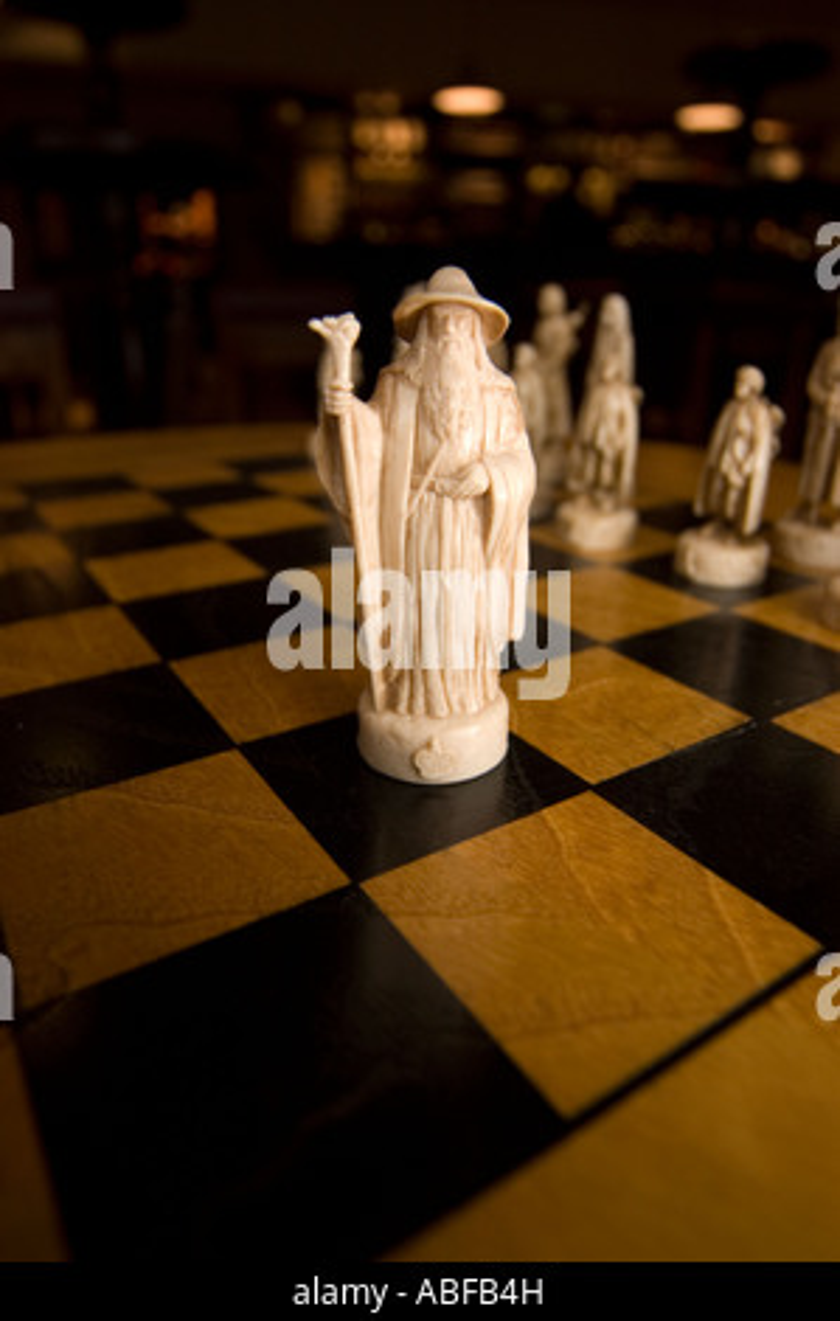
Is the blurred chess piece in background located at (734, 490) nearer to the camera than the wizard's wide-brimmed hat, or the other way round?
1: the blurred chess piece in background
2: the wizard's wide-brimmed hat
2
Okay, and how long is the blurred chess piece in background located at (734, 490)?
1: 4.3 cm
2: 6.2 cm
2
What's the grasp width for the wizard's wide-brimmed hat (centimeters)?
1.9 cm
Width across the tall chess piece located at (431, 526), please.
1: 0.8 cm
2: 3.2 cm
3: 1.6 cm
2
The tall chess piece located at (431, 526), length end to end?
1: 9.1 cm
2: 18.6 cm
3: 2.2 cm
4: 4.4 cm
1
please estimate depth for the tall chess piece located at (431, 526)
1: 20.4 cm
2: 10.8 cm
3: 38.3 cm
1
